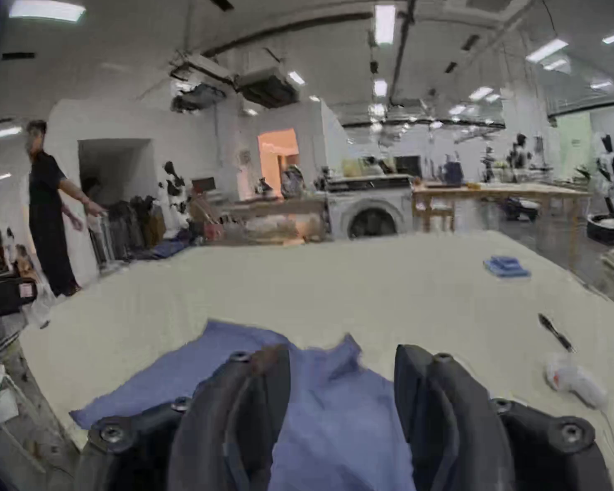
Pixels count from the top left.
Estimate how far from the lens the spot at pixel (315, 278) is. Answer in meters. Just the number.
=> 0.783
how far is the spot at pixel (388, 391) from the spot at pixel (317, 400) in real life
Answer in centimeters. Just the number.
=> 11.0
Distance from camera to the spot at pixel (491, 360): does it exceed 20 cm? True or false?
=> true
